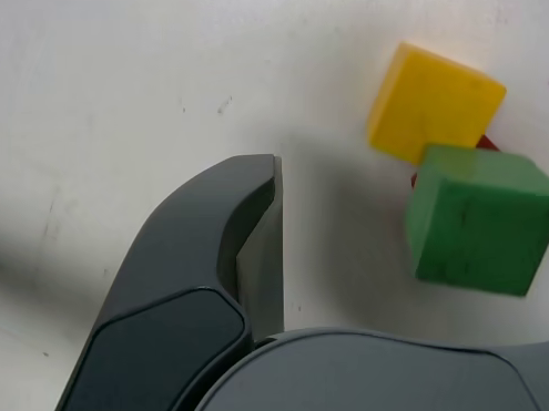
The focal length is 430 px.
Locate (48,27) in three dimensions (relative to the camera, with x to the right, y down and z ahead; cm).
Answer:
(-11.6, -9.1, 21.9)

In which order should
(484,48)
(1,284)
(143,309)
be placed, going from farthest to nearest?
1. (1,284)
2. (484,48)
3. (143,309)

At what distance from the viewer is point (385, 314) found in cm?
26.2

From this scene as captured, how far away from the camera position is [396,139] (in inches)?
7.04

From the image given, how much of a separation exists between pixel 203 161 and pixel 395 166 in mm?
102

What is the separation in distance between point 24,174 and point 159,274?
0.752 ft

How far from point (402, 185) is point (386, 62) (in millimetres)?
62

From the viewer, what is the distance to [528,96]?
0.195m

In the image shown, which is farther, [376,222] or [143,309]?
[376,222]

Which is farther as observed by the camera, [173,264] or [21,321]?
[21,321]

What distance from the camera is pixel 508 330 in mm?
252

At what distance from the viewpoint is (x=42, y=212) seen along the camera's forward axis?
0.274m

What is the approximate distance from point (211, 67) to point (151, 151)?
6.0cm

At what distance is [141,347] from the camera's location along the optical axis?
0.220ft

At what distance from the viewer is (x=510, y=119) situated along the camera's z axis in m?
0.200

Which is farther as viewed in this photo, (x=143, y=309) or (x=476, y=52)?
(x=476, y=52)

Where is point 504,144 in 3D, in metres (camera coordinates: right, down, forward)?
(0.108, -0.029, 0.204)

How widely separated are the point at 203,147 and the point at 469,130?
0.131 meters

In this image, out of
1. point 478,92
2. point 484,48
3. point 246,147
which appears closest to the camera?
point 478,92

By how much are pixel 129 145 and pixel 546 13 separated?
0.682 feet

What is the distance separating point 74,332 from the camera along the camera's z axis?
0.319 m

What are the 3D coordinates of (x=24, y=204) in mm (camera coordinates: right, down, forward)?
(-161, -1, 274)

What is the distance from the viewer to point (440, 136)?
175 millimetres
